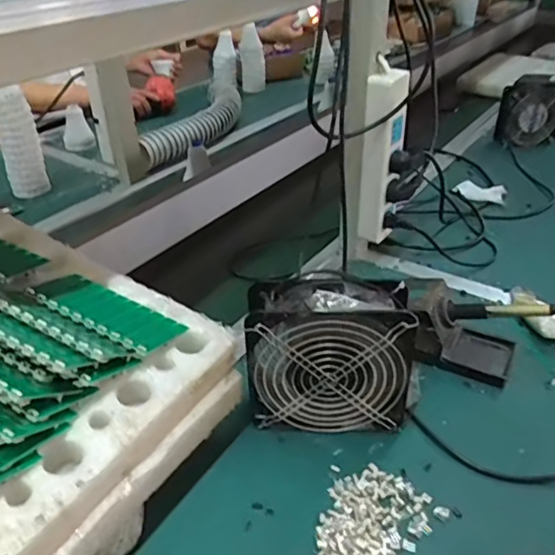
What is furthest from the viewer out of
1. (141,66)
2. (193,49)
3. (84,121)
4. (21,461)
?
(193,49)

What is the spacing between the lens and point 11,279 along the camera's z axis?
503mm

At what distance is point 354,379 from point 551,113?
0.98m

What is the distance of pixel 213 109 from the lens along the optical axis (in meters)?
1.24

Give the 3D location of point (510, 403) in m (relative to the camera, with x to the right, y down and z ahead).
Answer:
(0.246, 0.133, 0.570)

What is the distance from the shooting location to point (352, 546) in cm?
43.6

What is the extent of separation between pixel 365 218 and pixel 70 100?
0.77 metres

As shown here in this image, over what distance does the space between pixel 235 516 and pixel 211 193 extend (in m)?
0.46

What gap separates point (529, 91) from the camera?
1168mm

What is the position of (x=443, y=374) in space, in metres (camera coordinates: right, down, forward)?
(0.185, 0.107, 0.599)

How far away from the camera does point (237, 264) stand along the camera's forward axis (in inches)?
32.12

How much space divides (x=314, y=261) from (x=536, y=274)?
20.91 inches

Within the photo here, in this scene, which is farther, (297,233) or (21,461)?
(297,233)

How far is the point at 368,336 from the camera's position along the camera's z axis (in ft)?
1.54

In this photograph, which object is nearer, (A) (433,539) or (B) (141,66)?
(A) (433,539)

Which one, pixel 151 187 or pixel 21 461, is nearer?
pixel 21 461

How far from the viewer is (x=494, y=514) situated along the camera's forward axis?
1.540ft

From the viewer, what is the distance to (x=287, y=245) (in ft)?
2.52

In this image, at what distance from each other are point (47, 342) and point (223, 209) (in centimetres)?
41.6

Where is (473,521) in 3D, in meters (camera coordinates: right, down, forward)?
(0.167, 0.208, 0.460)

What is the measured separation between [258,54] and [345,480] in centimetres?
137.3

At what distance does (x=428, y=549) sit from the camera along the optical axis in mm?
439

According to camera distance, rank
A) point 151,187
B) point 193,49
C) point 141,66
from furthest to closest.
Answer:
point 193,49, point 141,66, point 151,187
